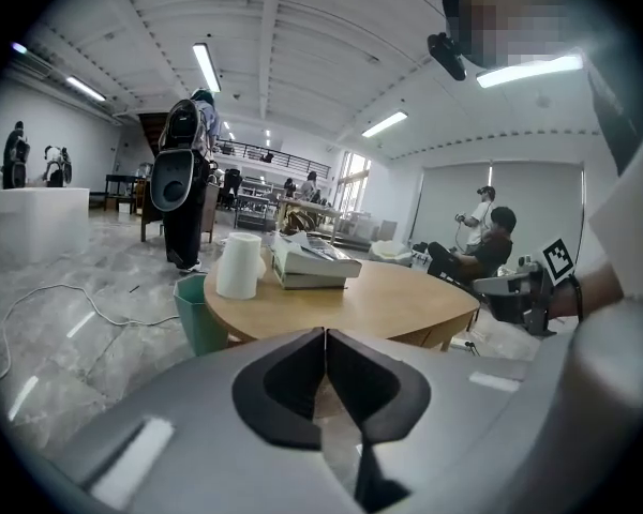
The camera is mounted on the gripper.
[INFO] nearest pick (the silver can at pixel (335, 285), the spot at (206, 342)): no silver can in this image
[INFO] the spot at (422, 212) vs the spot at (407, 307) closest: the spot at (407, 307)
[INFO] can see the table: yep
